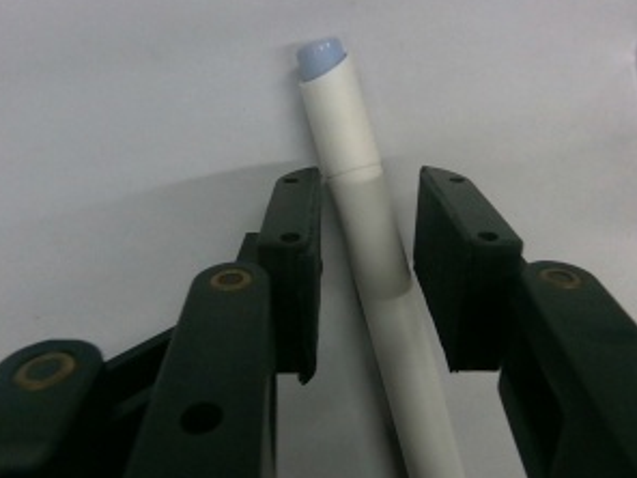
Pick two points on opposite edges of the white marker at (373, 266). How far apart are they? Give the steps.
Physical span ≈ 1.1 cm
Edges: (353, 273), (405, 258)
Span in pixels = sqrt((405 - 353)^2 + (273 - 258)^2) = 54 px
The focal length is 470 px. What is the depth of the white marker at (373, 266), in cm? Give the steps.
Distance from the camera = focal length * physical span / span in pixels = 470 * 1.1 / 54 = 9.6 cm
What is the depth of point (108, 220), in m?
0.105
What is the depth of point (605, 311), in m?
0.065
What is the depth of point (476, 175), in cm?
11.9
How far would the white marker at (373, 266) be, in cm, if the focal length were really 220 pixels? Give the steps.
Distance from the camera = focal length * physical span / span in pixels = 220 * 1.1 / 54 = 4.5 cm
